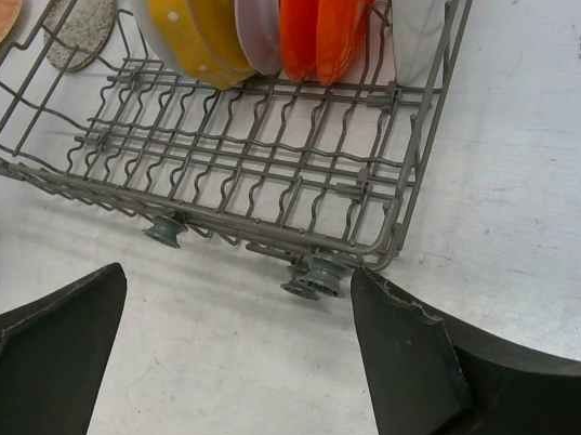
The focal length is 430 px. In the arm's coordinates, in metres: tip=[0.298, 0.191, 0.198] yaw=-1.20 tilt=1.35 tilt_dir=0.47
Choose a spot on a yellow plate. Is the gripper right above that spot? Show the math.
Yellow plate: at (169, 7)
Going straight down, the gripper lands at: (344, 355)
Gap right in the image ≈ -0.072 m
Gap up in the image ≈ 0.217 m
Image right, in the arm's axes = (cos(yaw), sin(yaw)) = (cos(-1.20), sin(-1.20)) = (0.362, -0.932)
Image up, in the arm's axes = (-sin(yaw), cos(yaw)) = (0.932, 0.362)
Move = gap right × image right + gap up × image up = -0.072 × (0.362, -0.932) + 0.217 × (0.932, 0.362) = (0.176, 0.146) m
Target = tip + move = (0.298, 0.191) + (0.176, 0.146) = (0.474, 0.337) m
Length of the move = √(0.176² + 0.146²) = 0.229 m
Lined up (within 0.02 m)? 0.229 ≥ 0.02, so no
